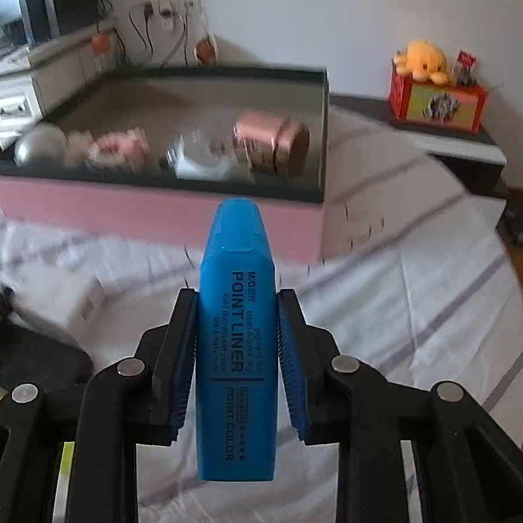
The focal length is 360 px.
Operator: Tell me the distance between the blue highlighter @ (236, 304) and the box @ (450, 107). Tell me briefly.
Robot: About 119.6 centimeters, straight-line.
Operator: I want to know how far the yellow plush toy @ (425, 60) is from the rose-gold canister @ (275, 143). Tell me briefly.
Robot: I'd say 97.5 centimeters.
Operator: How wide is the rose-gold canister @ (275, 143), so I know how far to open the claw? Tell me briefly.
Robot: About 6.0 centimeters, judging by the image.
